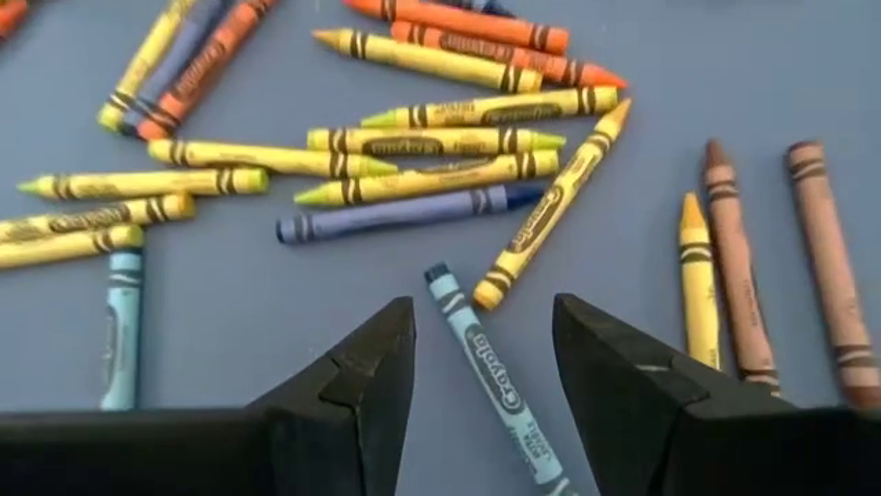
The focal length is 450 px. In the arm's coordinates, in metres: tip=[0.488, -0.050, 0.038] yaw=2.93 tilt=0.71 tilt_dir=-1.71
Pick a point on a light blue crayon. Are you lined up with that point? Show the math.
Light blue crayon: pixel (485, 361)
Where the gripper would land, going straight down: (478, 342)
Error right in the image ≈ 0.002 m
Error up in the image ≈ -0.006 m
Image right, in the arm's axes = (cos(yaw), sin(yaw)) = (cos(2.93), sin(2.93)) = (-0.978, 0.210)
Image up, in the arm's axes = (-sin(yaw), cos(yaw)) = (-0.210, -0.978)
Move = error right × image right + error up × image up = 0.002 × (-0.978, 0.210) + (-0.006) × (-0.210, -0.978) = (-0.001, 0.006) m
New position = tip + move = (0.488, -0.050) + (-0.001, 0.006) = (0.487, -0.044) m
Distance to move = √((-0.001)² + 0.006²) = 0.006 m
Lined up (within 0.02 m)? 0.006 < 0.02, so yes
